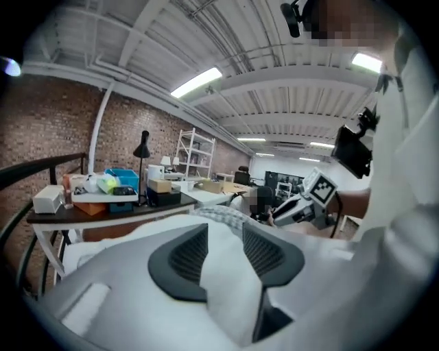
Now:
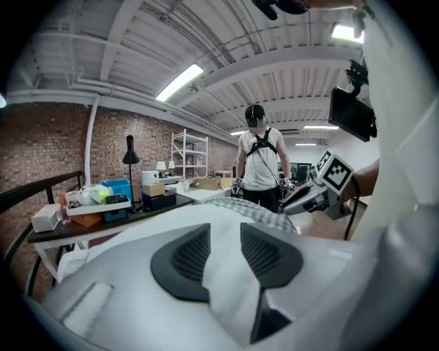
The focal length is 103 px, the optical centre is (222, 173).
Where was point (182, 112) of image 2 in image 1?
[193, 110]
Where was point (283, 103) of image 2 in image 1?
[293, 117]
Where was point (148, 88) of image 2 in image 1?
[164, 82]
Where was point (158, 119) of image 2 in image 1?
[169, 114]
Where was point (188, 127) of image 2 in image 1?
[197, 126]
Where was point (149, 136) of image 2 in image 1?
[157, 129]
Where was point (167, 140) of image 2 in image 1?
[175, 136]
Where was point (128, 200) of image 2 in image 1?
[136, 194]
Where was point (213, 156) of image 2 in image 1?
[217, 158]
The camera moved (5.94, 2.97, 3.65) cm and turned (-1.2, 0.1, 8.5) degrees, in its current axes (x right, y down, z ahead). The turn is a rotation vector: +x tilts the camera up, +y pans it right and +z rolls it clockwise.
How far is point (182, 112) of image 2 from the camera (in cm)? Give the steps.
Same point in image 1: (193, 110)
Lens distortion: too large to triangulate
Depth by eye ≈ 262.8 cm
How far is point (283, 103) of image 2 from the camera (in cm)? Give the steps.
Same point in image 1: (293, 117)
Lens distortion: too large to triangulate
Depth by eye ≈ 235.6 cm
